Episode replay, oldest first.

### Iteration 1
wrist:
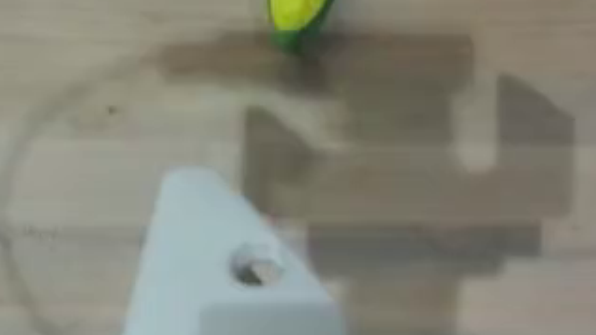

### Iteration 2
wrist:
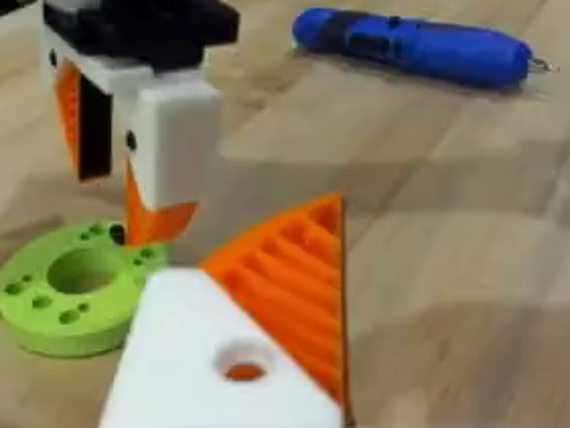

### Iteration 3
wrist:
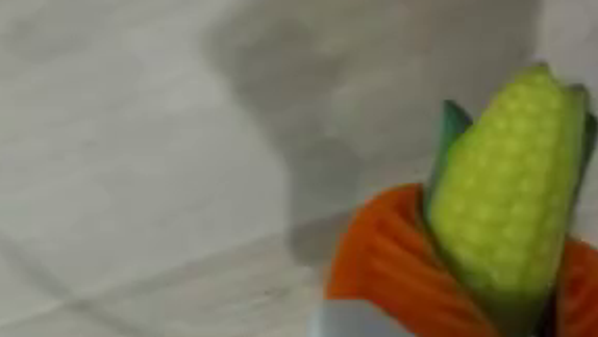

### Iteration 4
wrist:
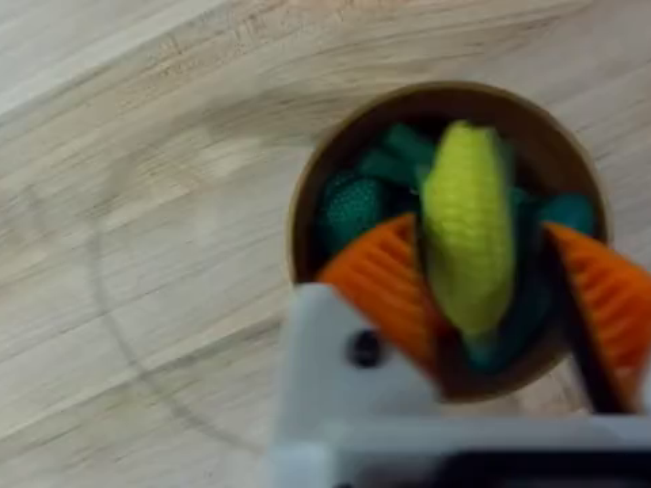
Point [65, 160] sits 28.5 centimeters from the camera.
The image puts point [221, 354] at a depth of 28.3 centimeters.
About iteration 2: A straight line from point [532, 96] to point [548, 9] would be 20.0 centimeters long.
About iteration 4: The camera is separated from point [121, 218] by 28.5 centimeters.
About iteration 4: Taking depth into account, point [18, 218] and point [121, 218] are 5.8 centimeters apart.
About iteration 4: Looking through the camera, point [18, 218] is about 28.8 centimeters away.
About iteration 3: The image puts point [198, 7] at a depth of 27.4 centimeters.
